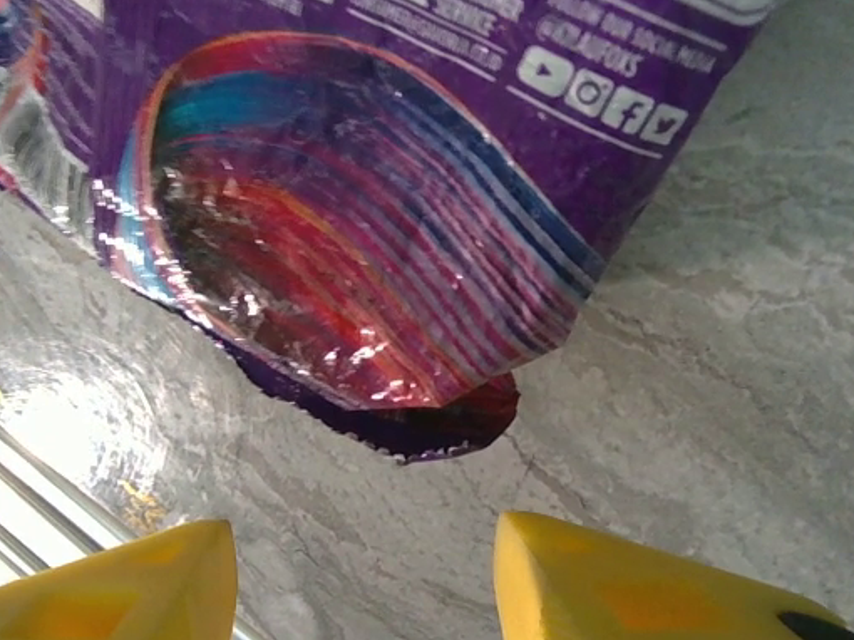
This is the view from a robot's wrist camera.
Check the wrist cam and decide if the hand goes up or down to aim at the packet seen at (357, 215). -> The gripper should go up.
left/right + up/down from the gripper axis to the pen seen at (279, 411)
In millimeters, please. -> There isn't a pen in this view.
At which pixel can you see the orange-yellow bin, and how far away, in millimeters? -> This photo doesn't show any orange-yellow bin.
